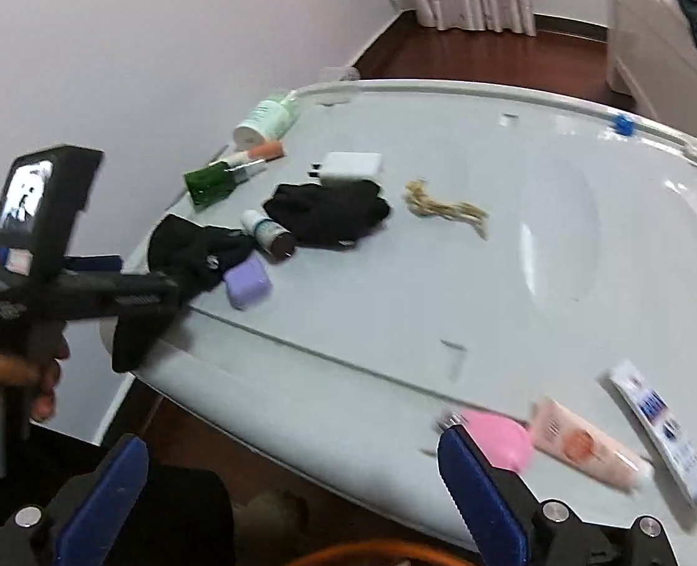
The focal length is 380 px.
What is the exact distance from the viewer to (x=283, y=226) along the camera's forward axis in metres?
0.308

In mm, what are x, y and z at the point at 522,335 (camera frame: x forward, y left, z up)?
(219, -109, -29)

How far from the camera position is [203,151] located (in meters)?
0.704

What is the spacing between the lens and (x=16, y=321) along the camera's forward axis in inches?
5.02

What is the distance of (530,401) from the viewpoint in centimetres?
19.2

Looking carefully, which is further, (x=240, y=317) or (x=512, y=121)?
(x=512, y=121)

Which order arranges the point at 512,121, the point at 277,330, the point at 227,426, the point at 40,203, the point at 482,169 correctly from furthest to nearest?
the point at 512,121 → the point at 482,169 → the point at 277,330 → the point at 227,426 → the point at 40,203

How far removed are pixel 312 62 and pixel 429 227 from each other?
0.949m

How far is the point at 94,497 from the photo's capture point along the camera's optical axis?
62 mm

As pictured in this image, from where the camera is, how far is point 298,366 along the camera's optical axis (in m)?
0.239

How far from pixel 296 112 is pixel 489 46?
1.455m

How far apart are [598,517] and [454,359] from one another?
127mm

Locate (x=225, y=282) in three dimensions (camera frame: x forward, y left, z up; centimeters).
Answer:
(29.9, 9.9, 0.2)

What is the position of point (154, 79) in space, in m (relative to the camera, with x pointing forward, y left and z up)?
(0.556, 0.326, 0.381)

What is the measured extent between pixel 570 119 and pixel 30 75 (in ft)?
2.281

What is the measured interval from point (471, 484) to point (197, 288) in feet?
0.856

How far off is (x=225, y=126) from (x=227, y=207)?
47.8 centimetres

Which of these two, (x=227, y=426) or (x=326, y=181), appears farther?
(x=326, y=181)

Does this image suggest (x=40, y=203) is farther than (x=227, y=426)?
No

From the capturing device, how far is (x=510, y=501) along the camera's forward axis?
0.073m

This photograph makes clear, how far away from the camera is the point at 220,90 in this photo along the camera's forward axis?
2.326 feet

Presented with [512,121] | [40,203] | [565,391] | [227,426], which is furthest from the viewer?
[512,121]

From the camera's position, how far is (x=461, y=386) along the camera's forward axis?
208 mm
